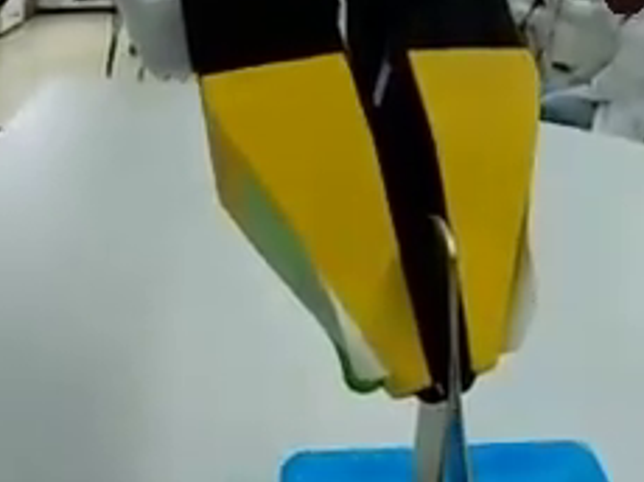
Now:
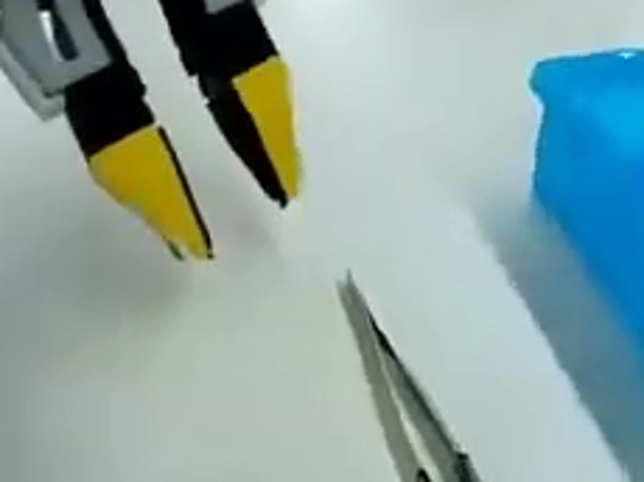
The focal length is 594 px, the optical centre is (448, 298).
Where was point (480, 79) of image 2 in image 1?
[310, 400]
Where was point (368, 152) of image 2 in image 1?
[164, 460]
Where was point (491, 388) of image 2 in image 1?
out of view
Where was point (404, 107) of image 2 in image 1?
[221, 417]
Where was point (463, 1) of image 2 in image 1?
hidden
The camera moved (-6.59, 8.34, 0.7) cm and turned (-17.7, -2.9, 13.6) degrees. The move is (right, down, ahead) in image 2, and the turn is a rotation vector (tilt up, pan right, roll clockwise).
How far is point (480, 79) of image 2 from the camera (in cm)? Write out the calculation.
In image 1: (310, 400)
Lens distortion: too large to triangulate
Depth ≈ 28.1 cm
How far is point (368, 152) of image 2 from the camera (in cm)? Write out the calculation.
In image 1: (164, 460)
Lens distortion: too large to triangulate
Depth ≈ 24.3 cm
